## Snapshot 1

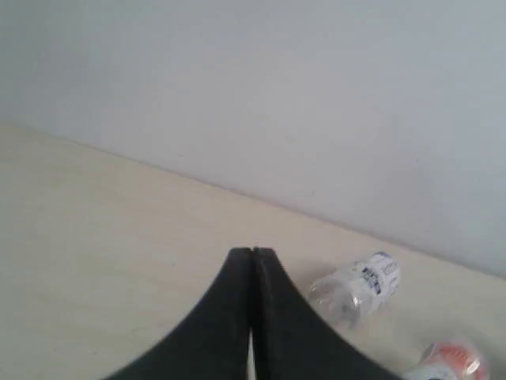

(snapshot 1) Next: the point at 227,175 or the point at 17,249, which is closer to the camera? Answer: point at 17,249
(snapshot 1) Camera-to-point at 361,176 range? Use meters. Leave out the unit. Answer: 0.726
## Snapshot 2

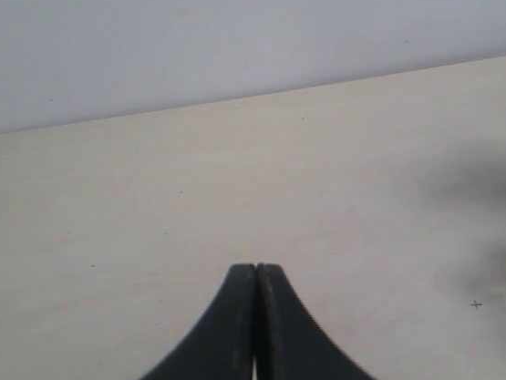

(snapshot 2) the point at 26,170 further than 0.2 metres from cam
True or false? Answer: true
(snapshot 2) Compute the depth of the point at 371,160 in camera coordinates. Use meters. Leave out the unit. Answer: 0.520
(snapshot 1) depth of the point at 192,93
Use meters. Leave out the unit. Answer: 0.661
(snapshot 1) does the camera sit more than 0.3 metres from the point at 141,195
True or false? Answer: true
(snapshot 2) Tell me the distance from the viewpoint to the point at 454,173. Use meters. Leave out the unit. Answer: 0.498
